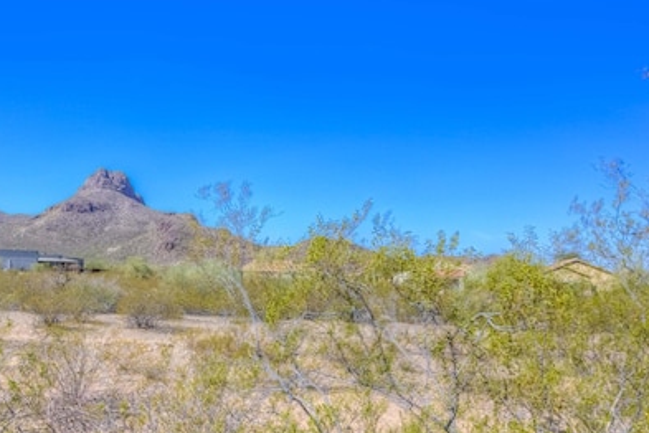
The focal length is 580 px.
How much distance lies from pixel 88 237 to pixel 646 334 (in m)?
65.7

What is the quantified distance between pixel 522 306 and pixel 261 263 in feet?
8.16

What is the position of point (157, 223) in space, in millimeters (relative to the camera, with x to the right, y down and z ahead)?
(-18355, 852, 61957)

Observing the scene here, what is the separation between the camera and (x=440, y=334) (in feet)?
13.1

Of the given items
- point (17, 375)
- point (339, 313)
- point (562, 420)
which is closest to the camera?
point (562, 420)

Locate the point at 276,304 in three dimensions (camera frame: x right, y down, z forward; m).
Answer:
(-0.39, 0.70, 4.58)

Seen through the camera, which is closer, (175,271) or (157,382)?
(157,382)

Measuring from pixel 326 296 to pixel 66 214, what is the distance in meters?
77.0

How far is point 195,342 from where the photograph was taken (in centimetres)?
1123

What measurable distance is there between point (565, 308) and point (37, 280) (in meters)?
19.7

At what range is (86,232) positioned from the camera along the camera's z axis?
6587cm

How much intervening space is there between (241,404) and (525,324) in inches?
113

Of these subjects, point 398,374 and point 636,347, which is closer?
point 636,347

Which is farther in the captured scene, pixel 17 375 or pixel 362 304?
pixel 17 375

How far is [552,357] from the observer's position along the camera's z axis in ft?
13.9

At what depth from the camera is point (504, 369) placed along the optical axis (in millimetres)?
3999

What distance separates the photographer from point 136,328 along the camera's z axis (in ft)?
54.2

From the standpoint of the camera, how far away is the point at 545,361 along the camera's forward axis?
4023 mm

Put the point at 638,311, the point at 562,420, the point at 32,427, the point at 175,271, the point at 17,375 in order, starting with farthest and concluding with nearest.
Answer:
the point at 175,271 > the point at 17,375 > the point at 638,311 > the point at 32,427 > the point at 562,420

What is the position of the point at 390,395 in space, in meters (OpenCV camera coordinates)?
(0.52, 1.45, 4.74)

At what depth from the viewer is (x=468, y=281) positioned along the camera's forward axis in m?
4.66

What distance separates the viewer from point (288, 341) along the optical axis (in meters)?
4.73

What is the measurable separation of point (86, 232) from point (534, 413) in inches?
2709
